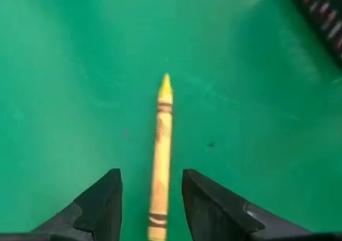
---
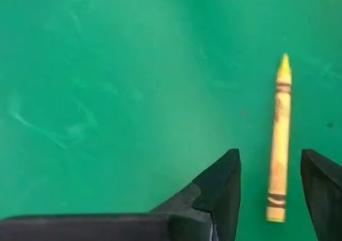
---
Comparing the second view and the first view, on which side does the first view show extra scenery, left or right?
right
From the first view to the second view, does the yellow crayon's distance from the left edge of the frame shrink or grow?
grow
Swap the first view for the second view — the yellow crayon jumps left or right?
right
